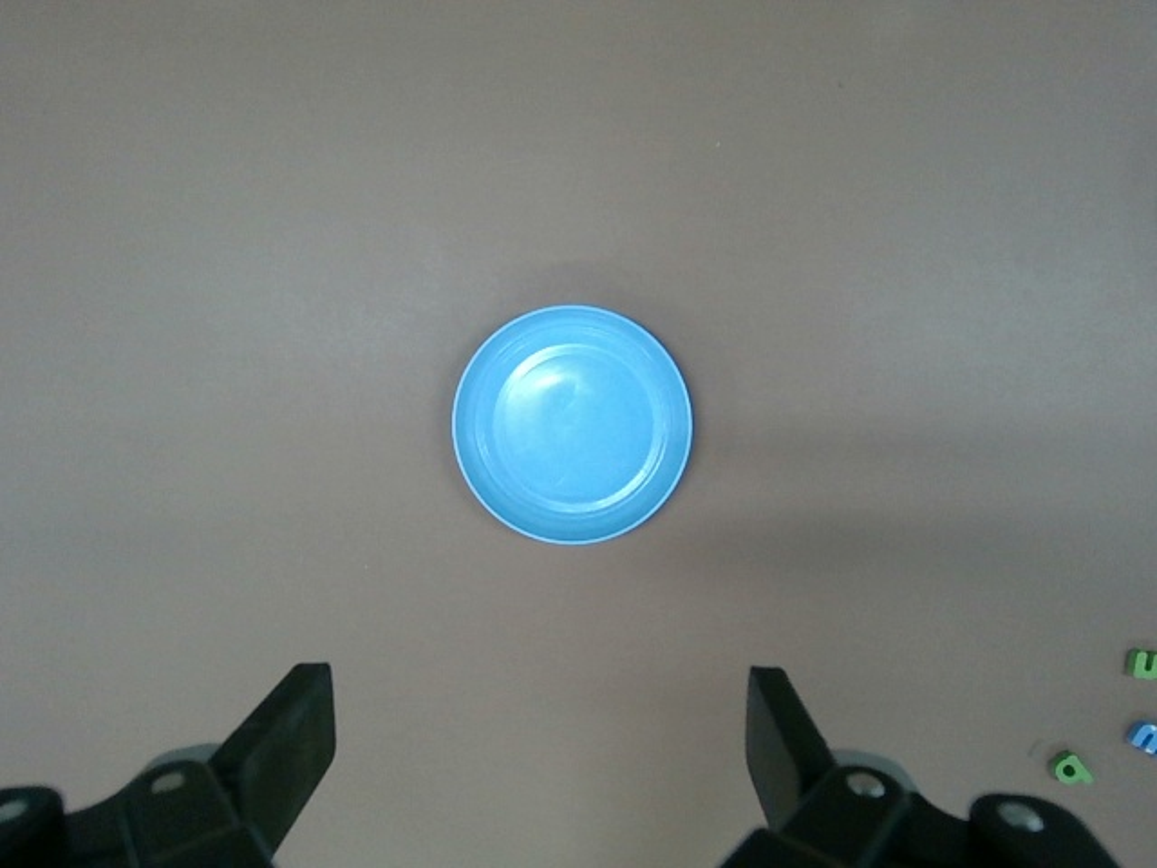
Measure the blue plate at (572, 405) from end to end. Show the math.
Actual span ≈ 19.9 cm
Endpoints: (452, 424), (691, 424)
Apparent span = 691 − 452 = 239 px
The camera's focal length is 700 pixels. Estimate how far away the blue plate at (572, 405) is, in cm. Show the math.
Depth = focal length × actual span ÷ apparent span = 700 × 19.9 ÷ 239 = 58.3 cm
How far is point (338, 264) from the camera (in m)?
0.601
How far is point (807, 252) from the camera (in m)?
0.588
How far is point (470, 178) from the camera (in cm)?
59.0
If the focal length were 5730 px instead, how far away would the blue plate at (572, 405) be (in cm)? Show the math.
Depth = focal length × actual span ÷ apparent span = 5730 × 19.9 ÷ 239 = 477.1 cm
